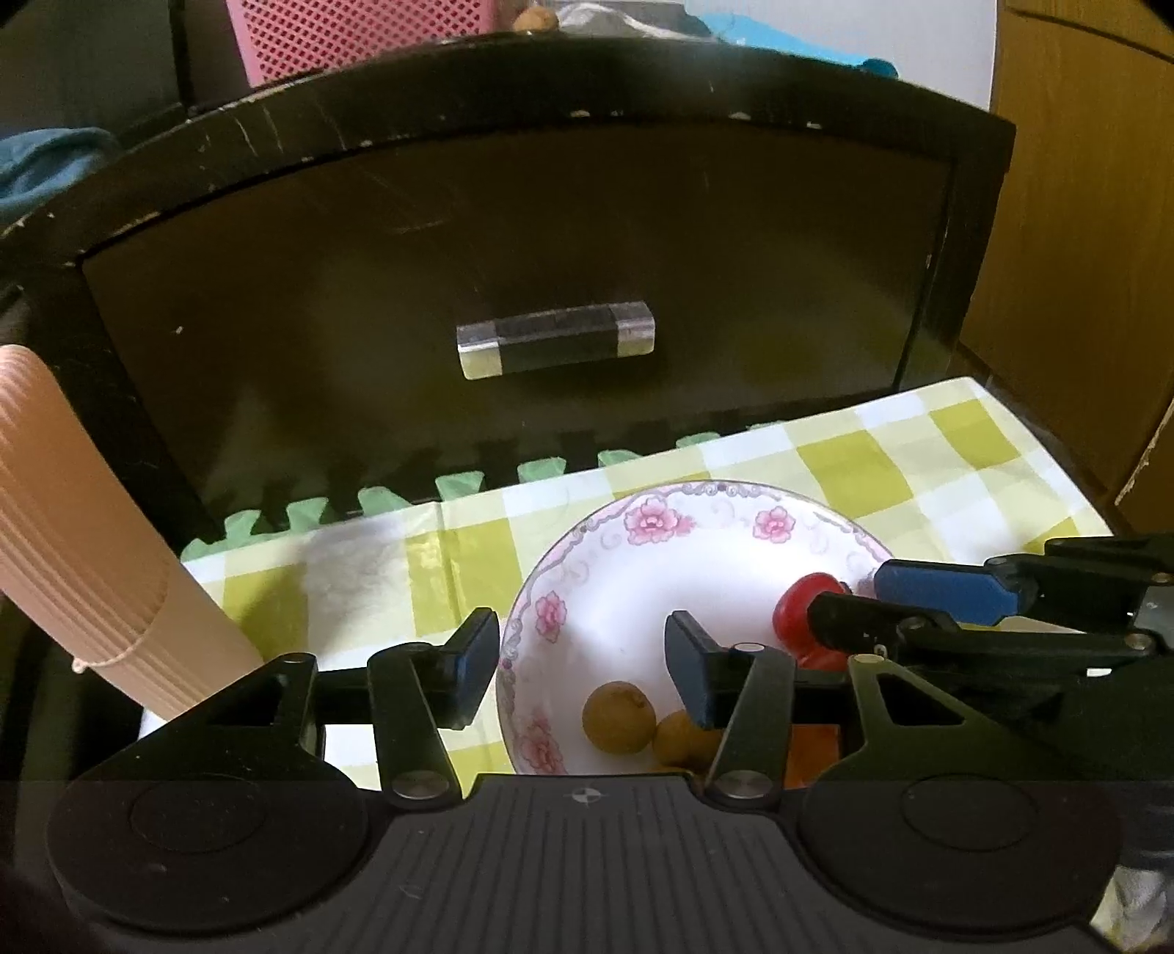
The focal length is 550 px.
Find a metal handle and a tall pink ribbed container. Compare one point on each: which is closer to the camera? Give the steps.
Metal handle: pixel (593, 332), depth ≈ 23.7 cm
Tall pink ribbed container: pixel (148, 650), depth ≈ 13.6 cm
Comparison: 13.6 < 23.7
Answer: tall pink ribbed container
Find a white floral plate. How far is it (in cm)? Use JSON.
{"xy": [719, 551], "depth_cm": 25.0}
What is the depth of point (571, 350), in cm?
24.2
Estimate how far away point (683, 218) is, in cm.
22.1
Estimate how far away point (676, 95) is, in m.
0.176
